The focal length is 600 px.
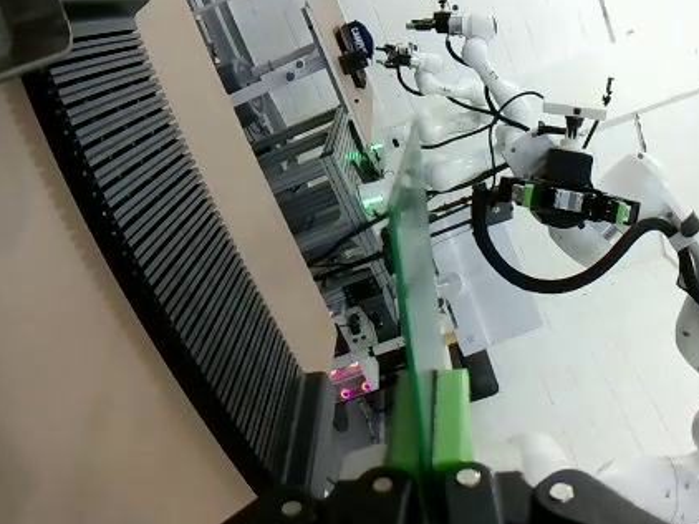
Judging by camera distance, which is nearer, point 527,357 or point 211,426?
point 211,426

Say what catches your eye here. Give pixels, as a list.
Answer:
- PCB [418, 267]

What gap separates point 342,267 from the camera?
233.1cm

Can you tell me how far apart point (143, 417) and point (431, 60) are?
261.0 cm

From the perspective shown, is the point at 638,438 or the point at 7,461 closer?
the point at 7,461

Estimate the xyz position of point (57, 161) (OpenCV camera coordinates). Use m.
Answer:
(-0.205, -0.067, 0.382)

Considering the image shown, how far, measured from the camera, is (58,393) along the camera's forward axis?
12.39 inches

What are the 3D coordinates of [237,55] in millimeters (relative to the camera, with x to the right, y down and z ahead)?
(-739, -1310, 3662)

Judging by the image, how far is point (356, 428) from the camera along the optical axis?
11.792 feet

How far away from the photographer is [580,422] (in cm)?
346.8

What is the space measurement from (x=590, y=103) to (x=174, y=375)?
4.141m

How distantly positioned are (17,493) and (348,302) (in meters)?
2.381

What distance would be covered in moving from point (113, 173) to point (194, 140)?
0.213 m

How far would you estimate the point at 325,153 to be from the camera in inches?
91.80

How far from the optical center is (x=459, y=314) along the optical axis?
252.8 cm

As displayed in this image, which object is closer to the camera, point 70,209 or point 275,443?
point 70,209

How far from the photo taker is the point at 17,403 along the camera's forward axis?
0.280 metres

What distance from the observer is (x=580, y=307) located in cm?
436.8
